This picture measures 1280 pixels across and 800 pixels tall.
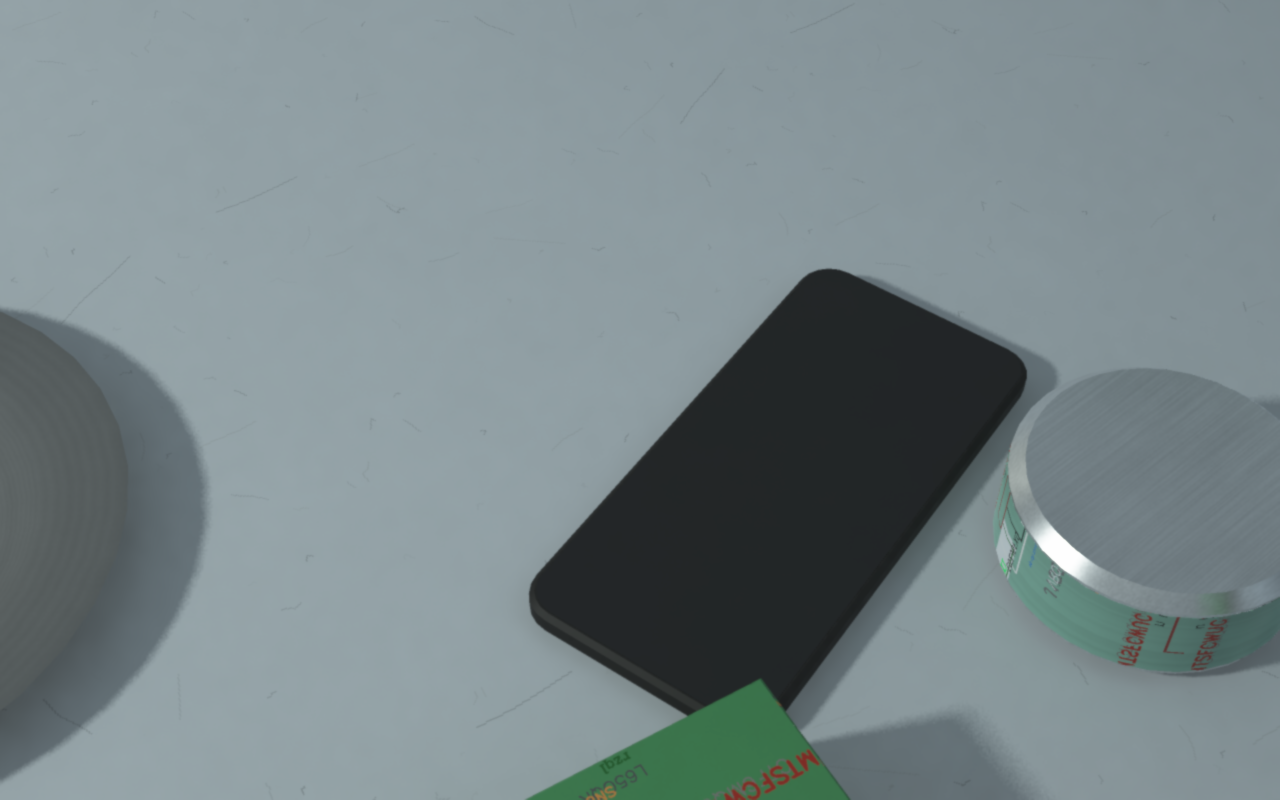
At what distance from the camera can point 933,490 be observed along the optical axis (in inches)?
21.14

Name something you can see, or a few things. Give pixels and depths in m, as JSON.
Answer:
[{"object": "phone", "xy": [779, 496], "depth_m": 0.535}]

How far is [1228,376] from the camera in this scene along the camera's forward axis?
57.8cm

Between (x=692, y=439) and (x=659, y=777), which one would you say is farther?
(x=692, y=439)

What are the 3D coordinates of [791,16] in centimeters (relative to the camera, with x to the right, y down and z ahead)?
(5.5, -14.0, 69.0)

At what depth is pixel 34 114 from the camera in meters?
0.650

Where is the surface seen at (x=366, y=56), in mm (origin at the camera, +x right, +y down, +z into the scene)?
(-97, -122, 672)

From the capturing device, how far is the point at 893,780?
19.12 inches

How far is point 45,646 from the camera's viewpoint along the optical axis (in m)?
0.493

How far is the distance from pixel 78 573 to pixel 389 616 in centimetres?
8.4

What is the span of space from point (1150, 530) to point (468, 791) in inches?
7.45

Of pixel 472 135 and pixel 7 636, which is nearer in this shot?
pixel 7 636

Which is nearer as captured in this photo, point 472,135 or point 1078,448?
point 1078,448

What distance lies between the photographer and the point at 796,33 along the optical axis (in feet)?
2.243

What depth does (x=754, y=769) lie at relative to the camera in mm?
445

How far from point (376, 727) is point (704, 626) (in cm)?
9.0

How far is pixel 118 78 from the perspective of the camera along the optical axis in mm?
663

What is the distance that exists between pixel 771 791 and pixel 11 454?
0.245m
